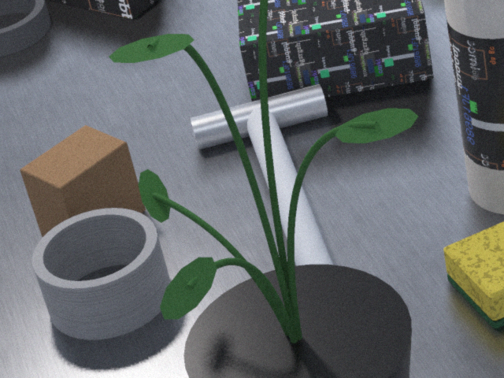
1. Is distance camera to the box at 81,178 smaller than 0.7 m? (Y/N)
N
2. Work out how far point 30,180 is from the camera's viewpoint. [metres] Roughly is fine. Digits only.
1.2
3. Measure the straight-line distance from point 263,15 to the box at 81,178. [metres] Roughly is fine. Digits only.
0.4
4. I wonder if point 80,19 is further away from the camera than point 263,15. (Y/N)
Y
5. How far apart are point 87,72 and point 367,75 in real space, point to point? [metres] Roughly is fine. Digits only.
0.3
6. what is distance between point 334,59 and point 494,20
[metres] Roughly is fine. Digits only.
0.3
